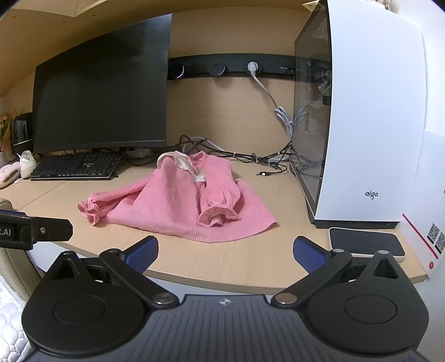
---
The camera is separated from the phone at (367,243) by 28.3cm.
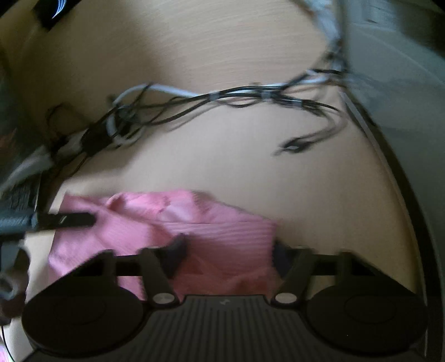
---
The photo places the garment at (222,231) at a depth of 14.2cm.
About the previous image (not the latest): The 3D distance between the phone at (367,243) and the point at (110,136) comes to 72.0cm.
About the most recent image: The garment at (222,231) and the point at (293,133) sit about 17.3cm from each other.
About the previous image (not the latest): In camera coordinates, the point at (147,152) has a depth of 75.2cm.
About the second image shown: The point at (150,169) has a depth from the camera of 29.1cm.
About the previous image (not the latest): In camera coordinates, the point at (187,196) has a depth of 39.3cm.
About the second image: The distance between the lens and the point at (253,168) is 23.5cm.
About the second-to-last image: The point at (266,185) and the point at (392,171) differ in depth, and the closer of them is the point at (392,171).
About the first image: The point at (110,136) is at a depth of 57.4cm.
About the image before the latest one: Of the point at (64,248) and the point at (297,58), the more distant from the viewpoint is the point at (297,58).
